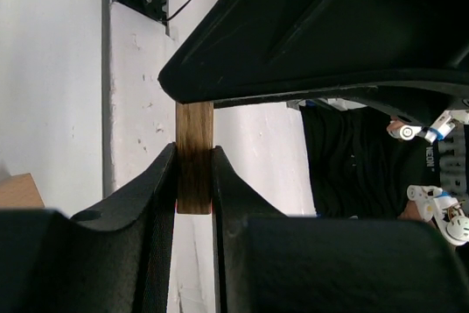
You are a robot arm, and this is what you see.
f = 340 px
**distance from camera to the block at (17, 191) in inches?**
9.7 inches

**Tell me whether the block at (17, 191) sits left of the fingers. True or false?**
True

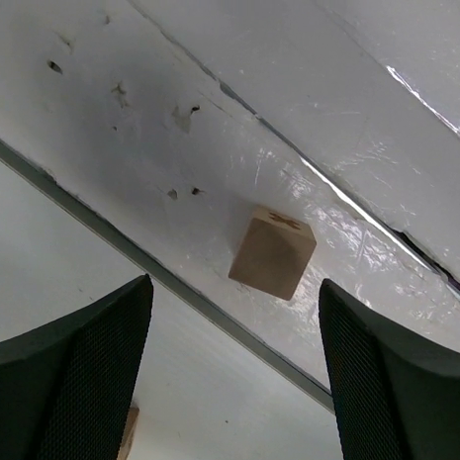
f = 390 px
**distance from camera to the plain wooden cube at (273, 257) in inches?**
6.6 inches

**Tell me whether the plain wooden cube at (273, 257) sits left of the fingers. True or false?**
False

